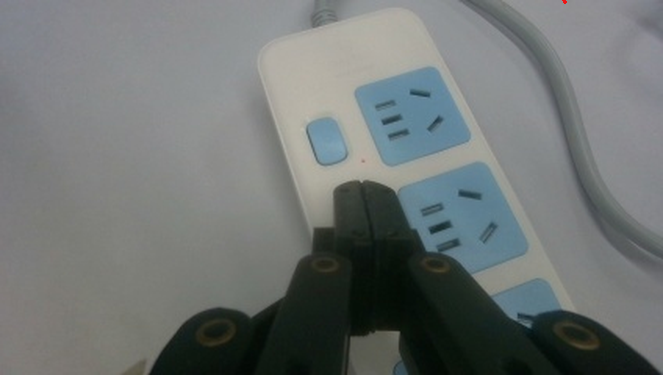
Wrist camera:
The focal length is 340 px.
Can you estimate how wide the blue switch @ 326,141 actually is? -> ~11 millimetres
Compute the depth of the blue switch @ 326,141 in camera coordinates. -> ~122 millimetres
